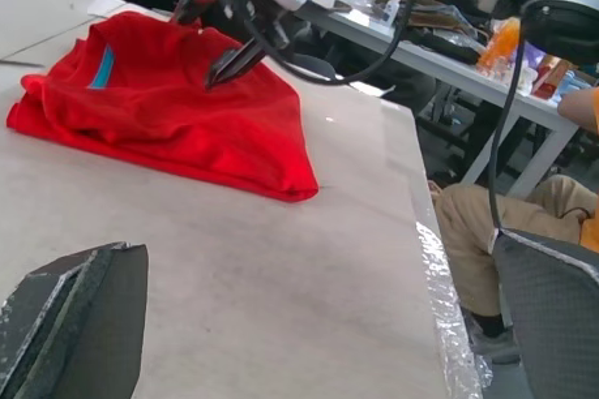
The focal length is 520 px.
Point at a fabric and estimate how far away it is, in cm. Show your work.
Position in the image: (127, 98)
Edge pixels: (54, 67), (301, 128)
Size in pixels = √((301 - 54)² + (128 - 67)²) = 254 px
True size ≈ 19.1 cm
Depth = focal length × true size / size in pixels = 520 × 19.1 / 254 = 39.1 cm
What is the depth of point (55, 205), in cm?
27.4
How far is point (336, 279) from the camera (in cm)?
30.4
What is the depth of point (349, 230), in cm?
35.6
